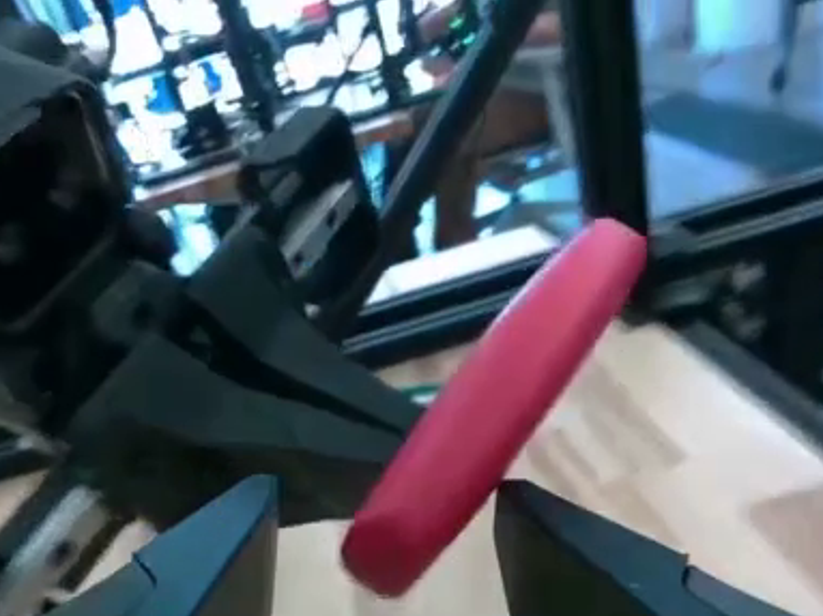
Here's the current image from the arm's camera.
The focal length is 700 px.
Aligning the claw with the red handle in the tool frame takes 1.3 cm to the right and 2.0 cm up.
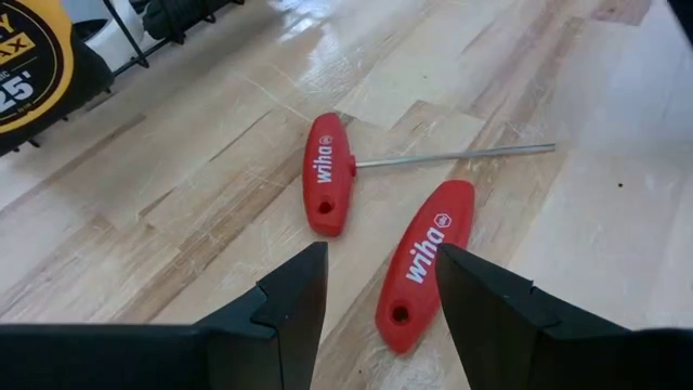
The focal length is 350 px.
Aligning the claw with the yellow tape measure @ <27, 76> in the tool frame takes 14.5 cm to the left and 5.4 cm up.
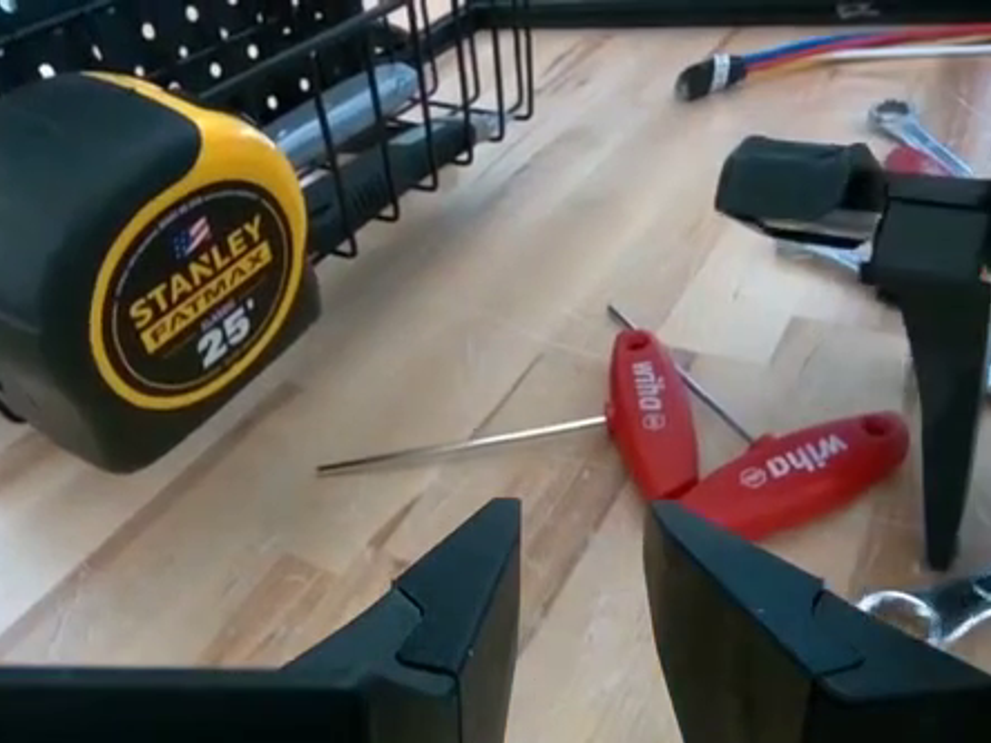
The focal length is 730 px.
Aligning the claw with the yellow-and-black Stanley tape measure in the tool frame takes 9.4 cm to the left and 3.2 cm up.
